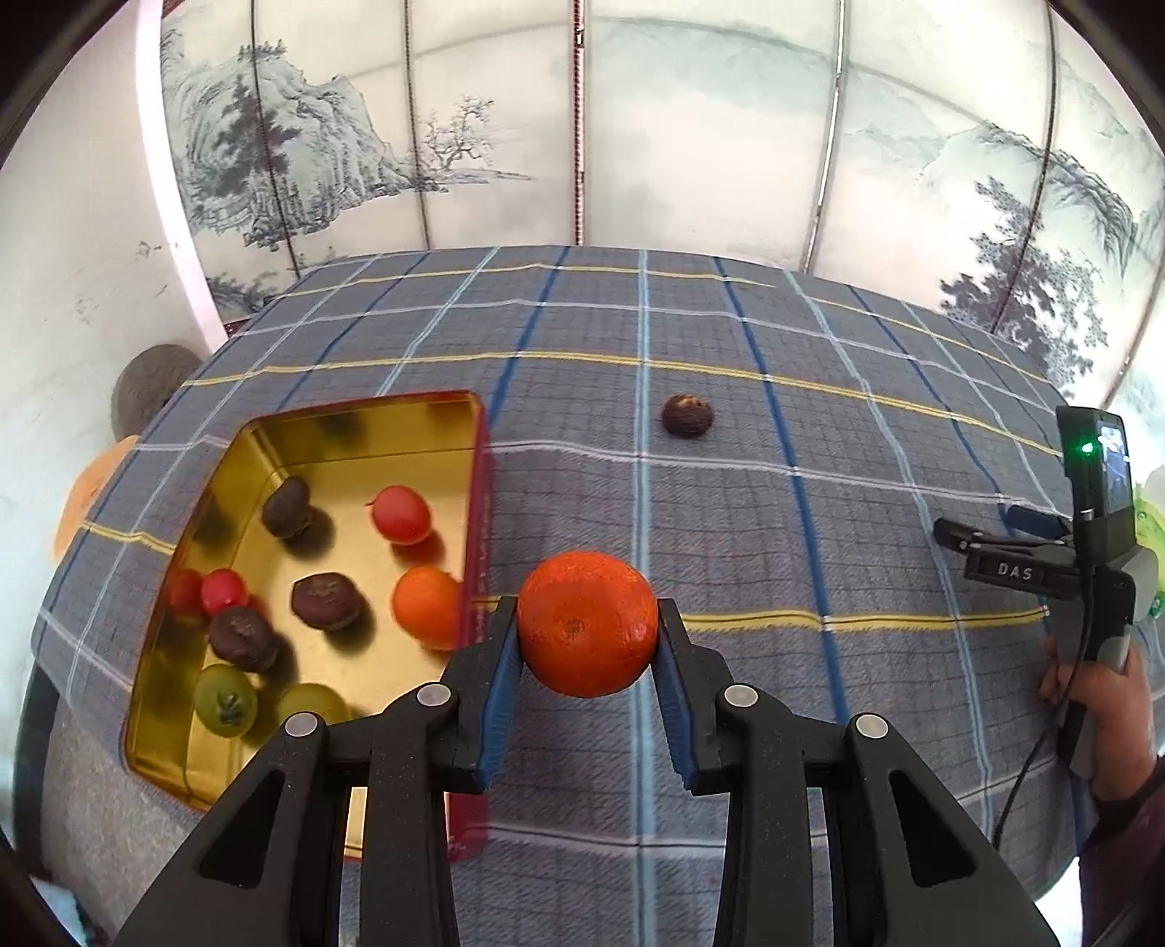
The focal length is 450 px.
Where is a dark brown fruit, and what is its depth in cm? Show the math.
Pixel: (686, 416)
Edge pixels: (661, 412), (712, 420)
Size in the image = √((712 − 661)² + (420 − 412)²) = 52 px
Actual size ≈ 3.4 cm
Distance from the camera = focal length × actual size ÷ size in the image = 450 × 3.4 ÷ 52 = 29.4 cm
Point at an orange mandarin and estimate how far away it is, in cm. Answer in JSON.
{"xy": [587, 620], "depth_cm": 9.4}
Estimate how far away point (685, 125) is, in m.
0.62
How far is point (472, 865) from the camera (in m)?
0.13
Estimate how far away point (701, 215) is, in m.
0.76
